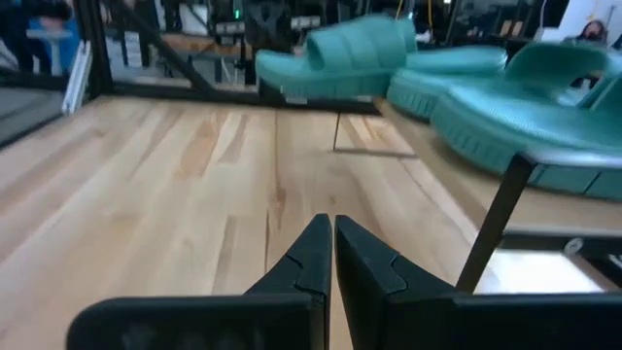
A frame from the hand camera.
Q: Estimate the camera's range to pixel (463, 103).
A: 175 mm
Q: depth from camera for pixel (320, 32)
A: 300 mm
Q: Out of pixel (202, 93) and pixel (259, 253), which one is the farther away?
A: pixel (202, 93)
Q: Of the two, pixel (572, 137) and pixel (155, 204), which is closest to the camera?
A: pixel (572, 137)
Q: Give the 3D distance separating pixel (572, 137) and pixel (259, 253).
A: 255 mm
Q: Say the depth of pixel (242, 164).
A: 467 mm
